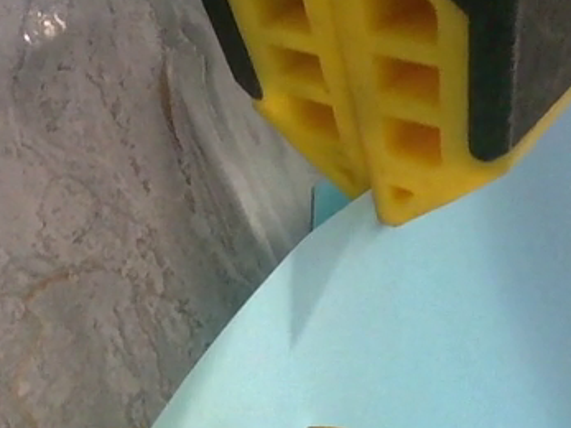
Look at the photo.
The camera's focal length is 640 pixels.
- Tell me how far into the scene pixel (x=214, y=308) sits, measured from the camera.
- Approx. 140mm
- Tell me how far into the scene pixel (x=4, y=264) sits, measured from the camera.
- Approx. 119mm
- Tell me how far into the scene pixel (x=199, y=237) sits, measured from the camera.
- Approx. 145mm
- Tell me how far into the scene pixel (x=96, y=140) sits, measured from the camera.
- Approx. 139mm
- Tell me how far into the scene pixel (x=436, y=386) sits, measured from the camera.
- Approx. 150mm
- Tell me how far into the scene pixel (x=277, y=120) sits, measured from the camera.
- Approx. 120mm
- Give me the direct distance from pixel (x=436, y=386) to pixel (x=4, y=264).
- Approx. 98mm
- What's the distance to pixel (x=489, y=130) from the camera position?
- Approx. 92mm
